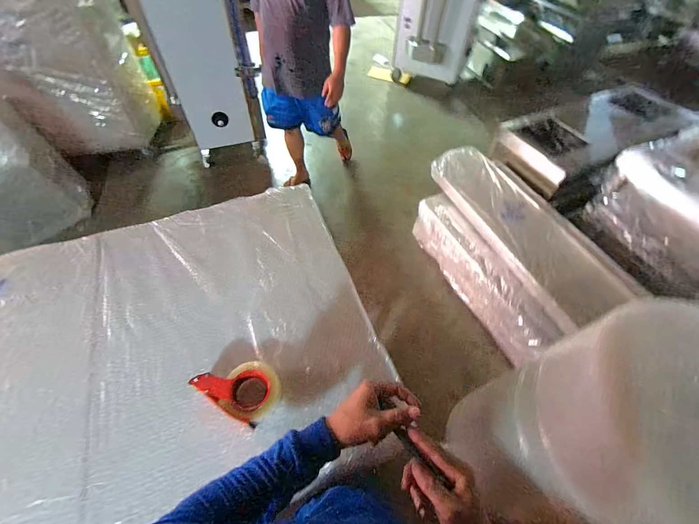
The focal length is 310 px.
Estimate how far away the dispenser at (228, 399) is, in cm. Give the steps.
Opposite edges: (191, 378), (255, 428)
Physical span ≈ 17.5 cm
Span in the image = √((255 - 191)² + (428 - 378)²) = 81 px
Depth = focal length × physical span / span in the image = 310 × 17.5 / 81 = 67.0 cm
